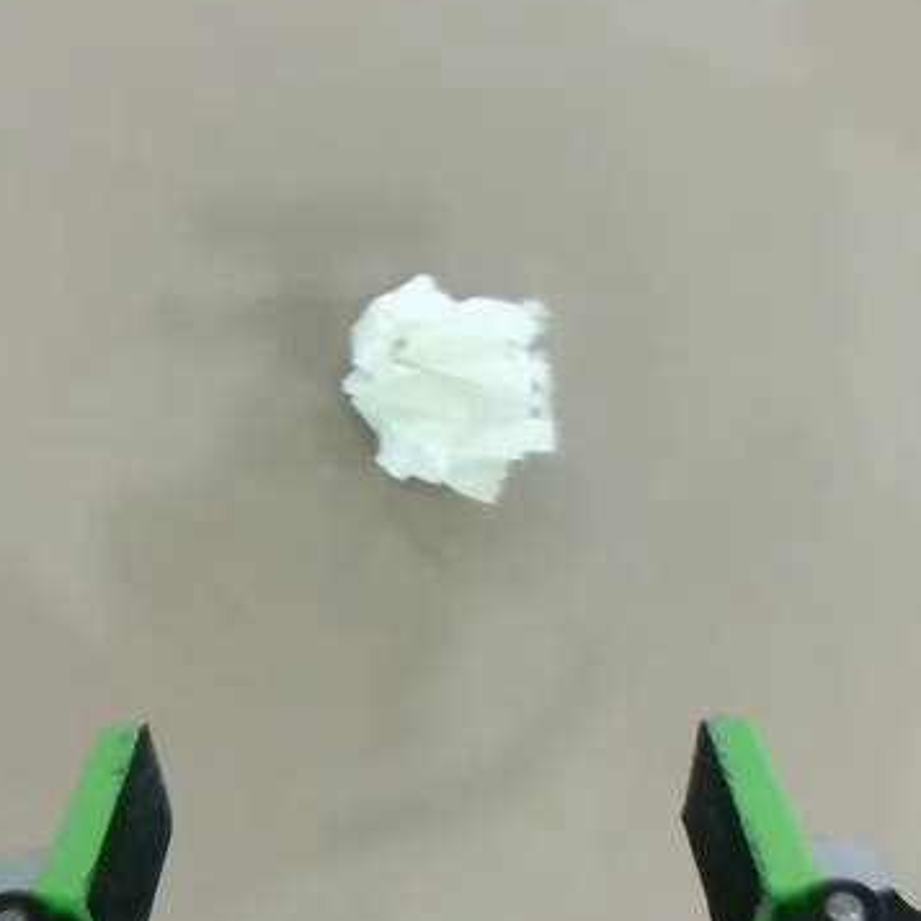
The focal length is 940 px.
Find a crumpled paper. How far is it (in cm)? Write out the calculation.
Pixel: (447, 388)
Edges: (351, 363), (554, 412)
Span in pixels = √((554 − 351)² + (412 − 363)²) = 209 px
Physical span ≈ 6.7 cm
Distance = focal length × physical span / span in pixels = 940 × 6.7 / 209 = 30.1 cm
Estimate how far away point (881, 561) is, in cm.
35.4
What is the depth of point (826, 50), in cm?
32.4
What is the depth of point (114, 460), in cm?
30.2
